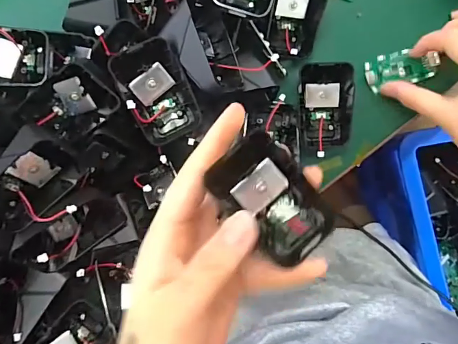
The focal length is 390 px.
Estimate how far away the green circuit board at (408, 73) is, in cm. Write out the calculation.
Edges: (364, 78), (440, 57)
True size ≈ 6.9 cm
Apparent size = √((440 − 364)² + (78 − 57)²) = 79 px
Distance from the camera = focal length × true size / apparent size = 390 × 6.9 / 79 = 34.1 cm
